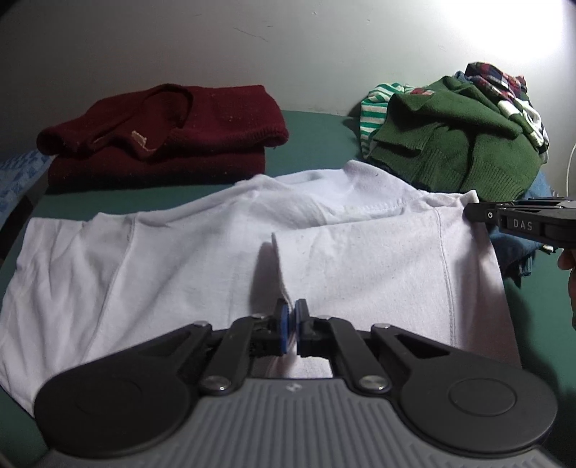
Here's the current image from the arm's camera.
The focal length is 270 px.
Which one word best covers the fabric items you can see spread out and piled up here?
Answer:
Clothes
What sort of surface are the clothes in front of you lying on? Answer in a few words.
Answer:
A green tabletop
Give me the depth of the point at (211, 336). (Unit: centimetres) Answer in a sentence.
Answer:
In camera coordinates, the point at (211, 336) has a depth of 9.0 centimeters.
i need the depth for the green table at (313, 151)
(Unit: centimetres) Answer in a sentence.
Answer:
The image puts the green table at (313, 151) at a depth of 33.4 centimeters.
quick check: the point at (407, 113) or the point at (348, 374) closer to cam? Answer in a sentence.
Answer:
In the comparison between the point at (407, 113) and the point at (348, 374), the closer to the camera is the point at (348, 374).
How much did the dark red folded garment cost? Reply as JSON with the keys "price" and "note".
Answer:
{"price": null, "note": "The price can't be told from the photo."}
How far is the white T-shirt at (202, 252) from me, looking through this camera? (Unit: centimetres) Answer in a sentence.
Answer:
The camera depth at the white T-shirt at (202, 252) is 17.8 centimeters.
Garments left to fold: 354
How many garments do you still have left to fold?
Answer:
I have 354 garments left to fold.
